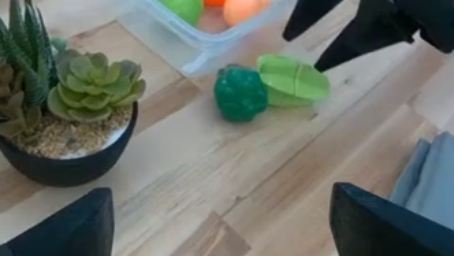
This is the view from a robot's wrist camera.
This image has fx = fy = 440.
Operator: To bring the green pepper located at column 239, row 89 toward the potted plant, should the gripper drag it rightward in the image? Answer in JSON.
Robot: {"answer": "no"}
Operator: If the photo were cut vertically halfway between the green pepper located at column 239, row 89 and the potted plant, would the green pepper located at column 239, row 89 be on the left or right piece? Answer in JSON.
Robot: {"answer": "right"}
